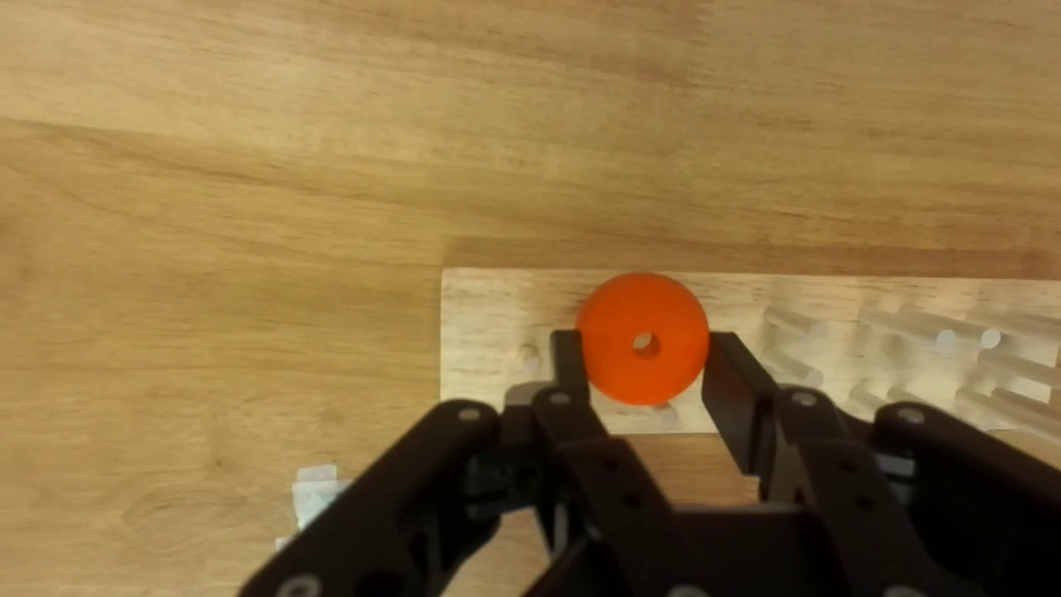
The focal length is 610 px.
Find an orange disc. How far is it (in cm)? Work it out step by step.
Location: (642, 317)
Edges: (631, 273), (659, 404)
Apparent size = √((659 − 631)² + (404 − 273)²) = 134 px
Physical size ≈ 3.6 cm
Distance = focal length × physical size / apparent size = 610 × 3.6 / 134 = 16.4 cm
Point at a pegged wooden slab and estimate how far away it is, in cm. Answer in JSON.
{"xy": [506, 305], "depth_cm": 18.6}
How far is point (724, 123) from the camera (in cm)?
19.8
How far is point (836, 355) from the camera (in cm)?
20.3
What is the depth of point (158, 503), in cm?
19.5
